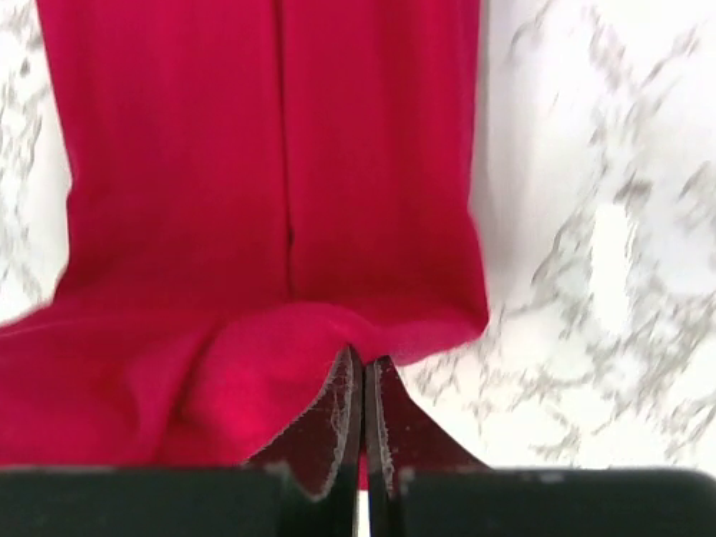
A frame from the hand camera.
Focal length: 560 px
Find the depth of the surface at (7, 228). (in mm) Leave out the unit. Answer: 313
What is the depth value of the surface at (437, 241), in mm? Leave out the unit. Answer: 229
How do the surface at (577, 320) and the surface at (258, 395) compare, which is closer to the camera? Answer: surface at (258, 395)
